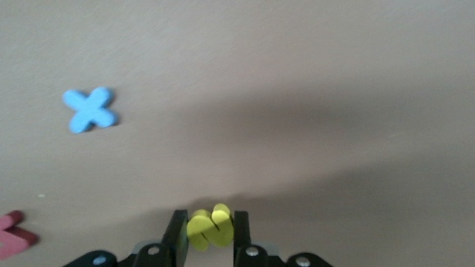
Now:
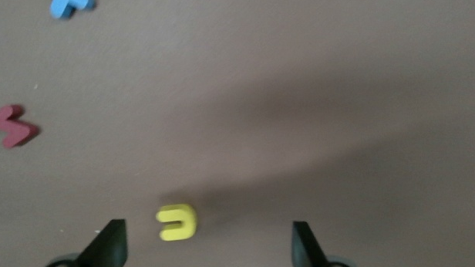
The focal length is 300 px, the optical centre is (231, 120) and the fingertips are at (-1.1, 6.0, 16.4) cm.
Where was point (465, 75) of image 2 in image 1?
out of view
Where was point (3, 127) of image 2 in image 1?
out of view
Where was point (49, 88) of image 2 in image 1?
[56, 196]
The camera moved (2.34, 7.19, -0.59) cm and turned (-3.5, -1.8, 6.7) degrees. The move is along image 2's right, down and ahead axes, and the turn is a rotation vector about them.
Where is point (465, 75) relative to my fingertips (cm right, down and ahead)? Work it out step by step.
Match in image 1: out of view, so can't triangulate
Depth by eye ≈ 18.9 cm
Right of the camera ≈ 14.9 cm
Down from the camera ≈ -2.9 cm
From the fingertips = (right, down, depth) − fingertips = (14.9, -2.9, 18.9) − (-1.1, 6.0, 16.4) = (16.0, -8.9, 2.5) cm
Is that point where the fingertips would close? no
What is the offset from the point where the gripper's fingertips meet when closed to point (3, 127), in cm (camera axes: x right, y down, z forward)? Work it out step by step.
Match in image 1: out of view, so can't triangulate
Depth by eye ≈ 19.6 cm
Right of the camera ≈ -15.1 cm
Down from the camera ≈ 0.5 cm
From the fingertips = (right, down, depth) − fingertips = (-15.1, 0.5, 19.6) − (-1.1, 6.0, 16.4) = (-14.0, -5.5, 3.2) cm
Is that point where the fingertips would close? no
